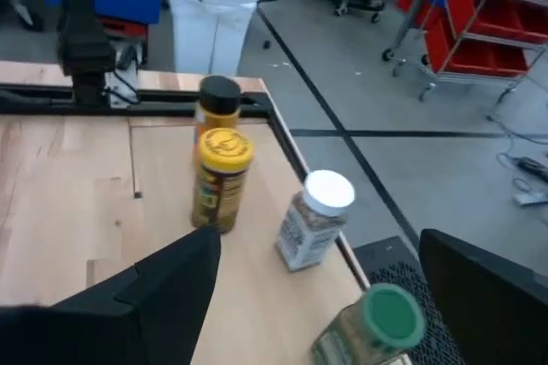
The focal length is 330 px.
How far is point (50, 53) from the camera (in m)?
1.940
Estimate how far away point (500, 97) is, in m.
3.373
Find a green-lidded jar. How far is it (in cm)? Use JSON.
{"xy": [378, 325], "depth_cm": 20.9}
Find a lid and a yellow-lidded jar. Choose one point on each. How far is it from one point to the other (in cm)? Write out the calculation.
Lid: at (328, 192), depth ≈ 28.5 cm
Yellow-lidded jar: at (224, 145), depth ≈ 28.7 cm
Offset across the image ≈ 9.9 cm
Depth offset = 28.7 - 28.5 = 0.2 cm
Straight-line distance = √(offset across the image² + depth offset²) = √(9.9² + 0.2²) = 9.9 cm
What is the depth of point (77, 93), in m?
0.608
